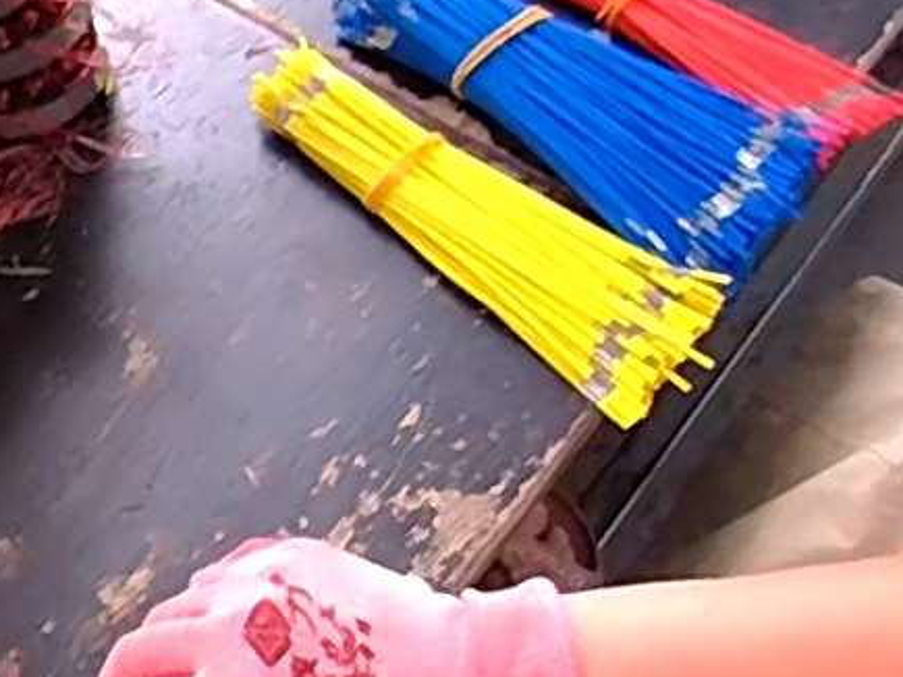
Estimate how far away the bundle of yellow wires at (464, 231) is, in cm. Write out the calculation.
Endpoints: (282, 50), (684, 392)
Physical size: about 24.2 cm
Size in the image = sqrt((684 - 282)^2 + (392 - 50)^2) = 528 px
Focal length: about 1170 px
Distance from the camera = focal length * physical size / size in the image = 1170 * 24.2 / 528 = 53.6 cm
